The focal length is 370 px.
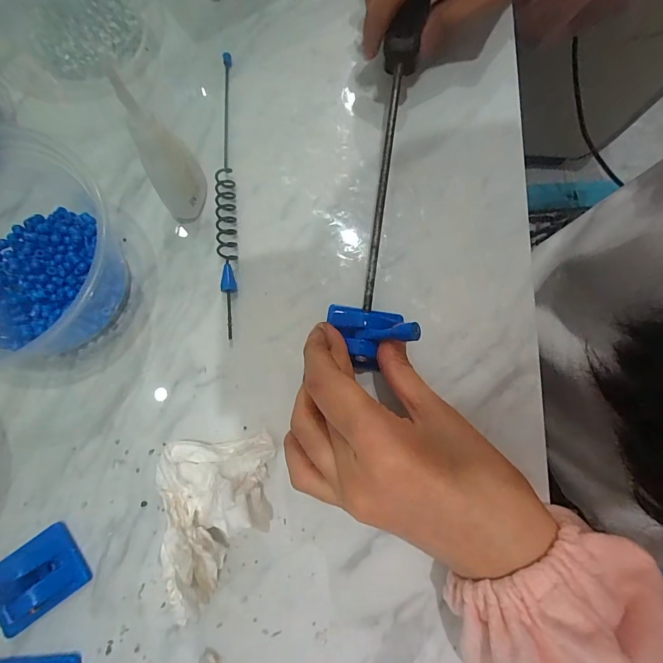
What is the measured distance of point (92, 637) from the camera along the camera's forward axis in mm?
184

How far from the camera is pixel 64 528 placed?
7.59 inches

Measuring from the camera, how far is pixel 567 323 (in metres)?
0.285

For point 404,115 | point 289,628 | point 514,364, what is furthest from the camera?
point 404,115

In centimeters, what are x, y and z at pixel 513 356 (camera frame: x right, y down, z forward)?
(10.7, 1.5, 21.6)

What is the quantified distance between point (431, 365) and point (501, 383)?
1.61 inches

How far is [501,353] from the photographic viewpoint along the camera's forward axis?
0.217 m

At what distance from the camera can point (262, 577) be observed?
19.1 centimetres

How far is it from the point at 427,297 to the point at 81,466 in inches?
8.53

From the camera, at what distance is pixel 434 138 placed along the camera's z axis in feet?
0.794

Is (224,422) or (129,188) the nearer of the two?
(224,422)

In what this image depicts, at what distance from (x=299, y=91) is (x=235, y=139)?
56mm

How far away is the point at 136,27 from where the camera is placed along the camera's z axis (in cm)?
25.1

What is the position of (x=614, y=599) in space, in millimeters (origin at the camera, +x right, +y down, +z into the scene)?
(107, 101, 139)

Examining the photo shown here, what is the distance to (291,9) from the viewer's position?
0.257 m

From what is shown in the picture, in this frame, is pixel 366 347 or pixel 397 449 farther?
pixel 366 347

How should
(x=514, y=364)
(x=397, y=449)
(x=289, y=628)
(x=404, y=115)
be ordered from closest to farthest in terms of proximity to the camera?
1. (x=397, y=449)
2. (x=289, y=628)
3. (x=514, y=364)
4. (x=404, y=115)

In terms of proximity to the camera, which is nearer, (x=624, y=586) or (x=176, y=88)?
(x=624, y=586)

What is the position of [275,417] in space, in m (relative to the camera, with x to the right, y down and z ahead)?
(-0.032, 0.048, 0.206)

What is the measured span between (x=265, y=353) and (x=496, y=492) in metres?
0.134

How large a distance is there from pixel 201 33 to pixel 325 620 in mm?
370

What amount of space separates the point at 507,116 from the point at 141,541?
0.335 m

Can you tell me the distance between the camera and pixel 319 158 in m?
0.239
